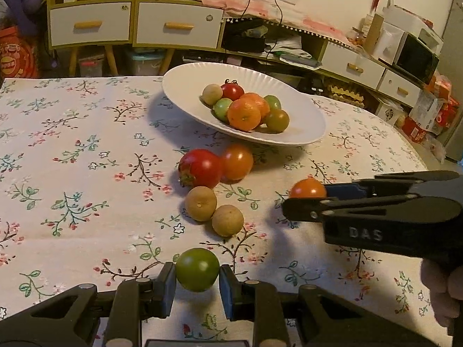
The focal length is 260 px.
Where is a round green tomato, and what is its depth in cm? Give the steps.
Location: (198, 269)
Endpoints: (197, 247), (197, 292)
Size in the image = 292 - 247 = 45 px
True size ≈ 2.6 cm
Distance from the camera = focal length × true size / size in the image = 260 × 2.6 / 45 = 15.0 cm
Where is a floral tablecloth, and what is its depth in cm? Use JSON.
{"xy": [30, 166], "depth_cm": 21.9}
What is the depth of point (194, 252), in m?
0.150
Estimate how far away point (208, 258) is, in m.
0.147
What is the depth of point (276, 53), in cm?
101.8
